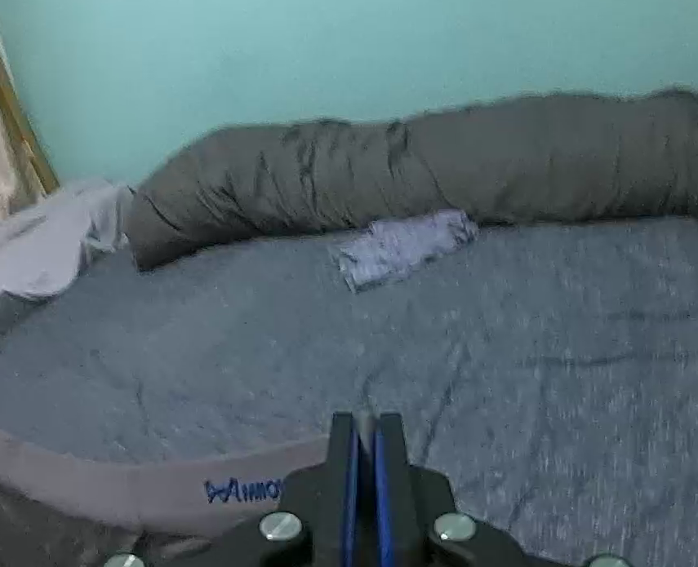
Give me the range from the camera to the rolled dark grey duvet located at [528, 157].
A. 140 centimeters
B. 239 centimeters
C. 82 centimeters
C.
Kindly provide the distance between the small folded pale-patterned garment located at [406, 247] and point [430, 293].
A. 32 centimeters
B. 21 centimeters
C. 14 centimeters
C.
How far is the small folded pale-patterned garment located at [406, 247] from me, looking through this camera?
A. 86 centimeters
B. 25 centimeters
C. 47 centimeters
D. 14 centimeters
A.
